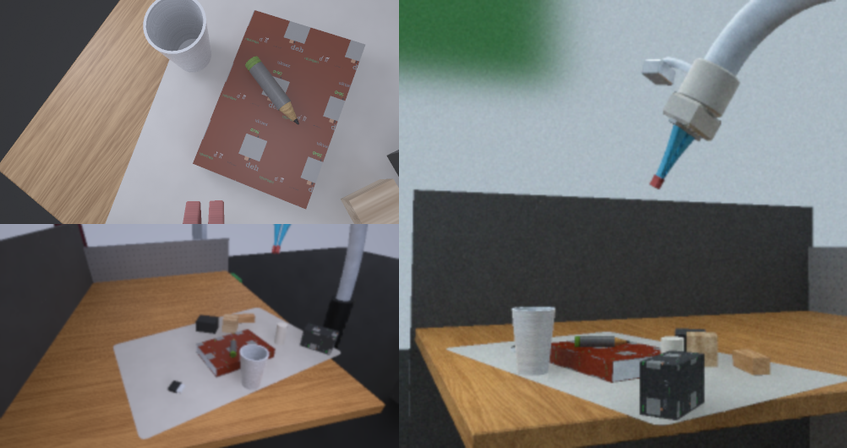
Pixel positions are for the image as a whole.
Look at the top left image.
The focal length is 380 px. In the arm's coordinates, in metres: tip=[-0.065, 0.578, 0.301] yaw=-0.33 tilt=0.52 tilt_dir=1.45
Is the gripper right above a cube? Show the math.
Cube: at (379, 211)
Spot straight below the gripper: (246, 194)
Error right in the picture ≈ 0.134 m
Error up in the picture ≈ -0.018 m
Picture right, in the arm's axes = (cos(yaw), sin(yaw)) = (cos(-0.33), sin(-0.33)) = (0.946, -0.324)
Picture up, in the arm's axes = (-sin(yaw), cos(yaw)) = (0.324, 0.946)
Move = error right × picture right + error up × picture up = 0.134 × (0.946, -0.324) + (-0.018) × (0.324, 0.946) = (0.121, -0.060) m
Target = tip + move = (-0.065, 0.578) + (0.121, -0.060) = (0.056, 0.518) m
Length of the move = √(0.121² + (-0.060)²) = 0.135 m
Lined up (within 0.02 m)? 0.135 ≥ 0.02, so no
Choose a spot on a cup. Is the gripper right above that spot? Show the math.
Cup: at (179, 30)
Spot straight below the gripper: (246, 194)
Error right in the picture ≈ -0.072 m
Error up in the picture ≈ 0.196 m
Picture right, in the arm's axes = (cos(yaw), sin(yaw)) = (cos(-0.33), sin(-0.33)) = (0.946, -0.324)
Picture up, in the arm's axes = (-sin(yaw), cos(yaw)) = (0.324, 0.946)
Move = error right × picture right + error up × picture up = -0.072 × (0.946, -0.324) + 0.196 × (0.324, 0.946) = (-0.005, 0.209) m
Target = tip + move = (-0.065, 0.578) + (-0.005, 0.209) = (-0.070, 0.787) m
Length of the move = √((-0.005)² + 0.209²) = 0.209 m
Lined up (within 0.02 m)? 0.209 ≥ 0.02, so no
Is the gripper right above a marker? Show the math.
Marker: at (271, 88)
Spot straight below the gripper: (246, 194)
Error right in the picture ≈ 0.033 m
Error up in the picture ≈ 0.115 m
Picture right, in the arm's axes = (cos(yaw), sin(yaw)) = (cos(-0.33), sin(-0.33)) = (0.946, -0.324)
Picture up, in the arm's axes = (-sin(yaw), cos(yaw)) = (0.324, 0.946)
Move = error right × picture right + error up × picture up = 0.033 × (0.946, -0.324) + 0.115 × (0.324, 0.946) = (0.068, 0.098) m
Target = tip + move = (-0.065, 0.578) + (0.068, 0.098) = (0.003, 0.676) m
Length of the move = √(0.068² + 0.098²) = 0.119 m
Lined up (within 0.02 m)? 0.119 ≥ 0.02, so no
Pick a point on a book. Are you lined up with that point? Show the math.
Book: at (262, 129)
Spot straight below the gripper: (246, 194)
Error right in the picture ≈ 0.022 m
Error up in the picture ≈ 0.072 m
Picture right, in the arm's axes = (cos(yaw), sin(yaw)) = (cos(-0.33), sin(-0.33)) = (0.946, -0.324)
Picture up, in the arm's axes = (-sin(yaw), cos(yaw)) = (0.324, 0.946)
Move = error right × picture right + error up × picture up = 0.022 × (0.946, -0.324) + 0.072 × (0.324, 0.946) = (0.044, 0.061) m
Target = tip + move = (-0.065, 0.578) + (0.044, 0.061) = (-0.021, 0.639) m
Length of the move = √(0.044² + 0.061²) = 0.075 m
Lined up (within 0.02 m)? 0.075 ≥ 0.02, so no
